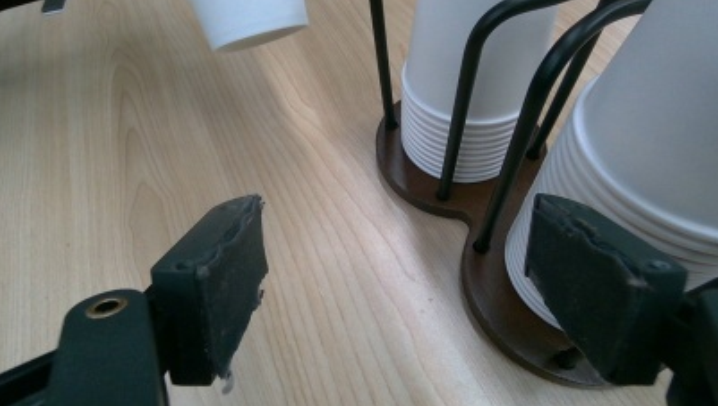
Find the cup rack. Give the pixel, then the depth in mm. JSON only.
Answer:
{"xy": [487, 279], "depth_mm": 198}

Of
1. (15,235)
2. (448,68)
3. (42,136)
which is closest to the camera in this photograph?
(448,68)

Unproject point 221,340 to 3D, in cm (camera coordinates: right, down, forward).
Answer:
(-2.6, 2.6, 7.3)

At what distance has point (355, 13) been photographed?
36.2 cm

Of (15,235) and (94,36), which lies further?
(94,36)

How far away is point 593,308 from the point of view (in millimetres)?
73

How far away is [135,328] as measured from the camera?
0.060 metres

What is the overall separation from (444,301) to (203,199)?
16.5 cm

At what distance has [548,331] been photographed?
7.13 inches

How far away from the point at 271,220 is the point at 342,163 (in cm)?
6.1

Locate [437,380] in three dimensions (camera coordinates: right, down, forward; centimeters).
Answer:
(3.7, 8.4, 18.3)

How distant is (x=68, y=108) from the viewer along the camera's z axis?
12.59 inches

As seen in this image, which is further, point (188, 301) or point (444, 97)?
point (444, 97)

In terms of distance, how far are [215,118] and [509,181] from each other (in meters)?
0.228

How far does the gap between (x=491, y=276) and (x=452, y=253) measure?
2.7cm

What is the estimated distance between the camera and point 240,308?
0.084 metres

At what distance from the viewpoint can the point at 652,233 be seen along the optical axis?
4.27 inches

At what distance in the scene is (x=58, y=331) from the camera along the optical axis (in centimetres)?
21.4
